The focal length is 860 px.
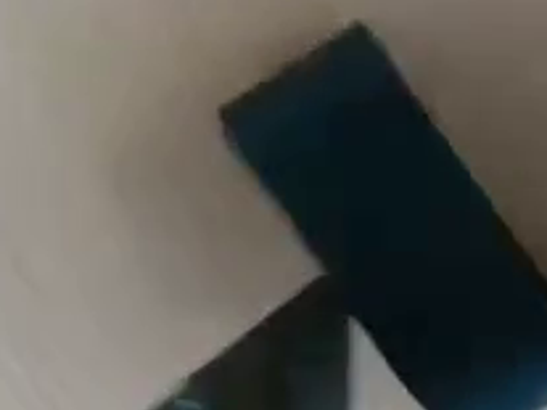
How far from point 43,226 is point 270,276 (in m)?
0.03

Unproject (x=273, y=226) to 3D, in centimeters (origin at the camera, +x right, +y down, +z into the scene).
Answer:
(0.0, 0.3, 11.2)

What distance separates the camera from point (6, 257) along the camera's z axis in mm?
115

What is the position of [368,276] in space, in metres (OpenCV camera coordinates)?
(0.011, 0.008, 0.101)

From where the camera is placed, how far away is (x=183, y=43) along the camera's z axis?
0.10 metres

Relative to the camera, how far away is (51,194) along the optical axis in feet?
0.37

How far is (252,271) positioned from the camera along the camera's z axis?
0.12m

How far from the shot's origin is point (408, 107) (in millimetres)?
95

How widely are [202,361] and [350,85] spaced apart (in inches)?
1.82

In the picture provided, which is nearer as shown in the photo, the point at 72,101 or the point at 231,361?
the point at 231,361

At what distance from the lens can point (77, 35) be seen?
10.4cm

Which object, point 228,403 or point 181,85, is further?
point 181,85

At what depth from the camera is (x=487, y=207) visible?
0.10 meters

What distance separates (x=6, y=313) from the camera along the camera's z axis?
0.12 m

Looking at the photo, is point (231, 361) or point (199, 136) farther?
point (199, 136)

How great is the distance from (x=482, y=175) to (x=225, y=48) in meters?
0.04

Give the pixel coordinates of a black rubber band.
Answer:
(484, 361)
